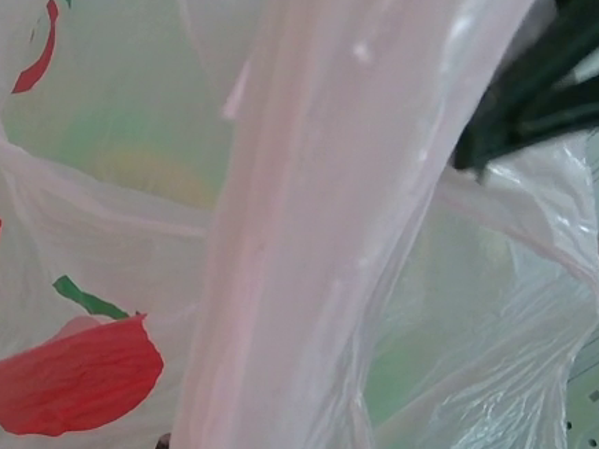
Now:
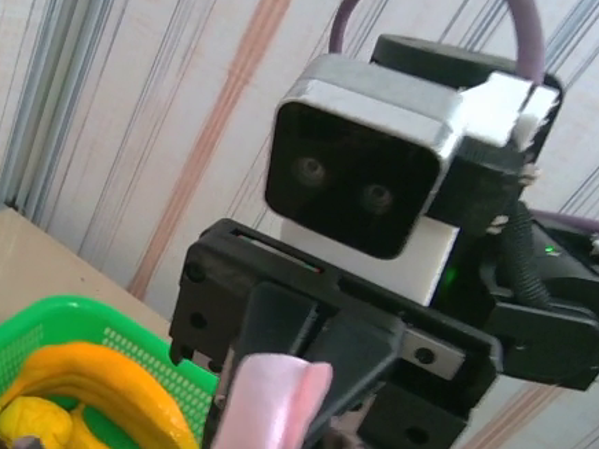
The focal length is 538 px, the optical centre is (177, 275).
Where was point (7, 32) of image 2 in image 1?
out of view
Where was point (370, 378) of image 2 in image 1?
moved
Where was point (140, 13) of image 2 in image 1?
out of view
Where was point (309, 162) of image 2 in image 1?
moved
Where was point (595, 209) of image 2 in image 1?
out of view
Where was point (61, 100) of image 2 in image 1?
out of view
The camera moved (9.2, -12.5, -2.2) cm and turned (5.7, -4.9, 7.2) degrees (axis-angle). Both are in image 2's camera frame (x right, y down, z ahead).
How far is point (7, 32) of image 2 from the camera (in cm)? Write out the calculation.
In image 1: out of view, so can't triangulate
Depth ≈ 69.4 cm
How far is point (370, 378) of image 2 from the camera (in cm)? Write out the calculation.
In image 1: it moved, so can't triangulate
Depth ≈ 13.9 cm
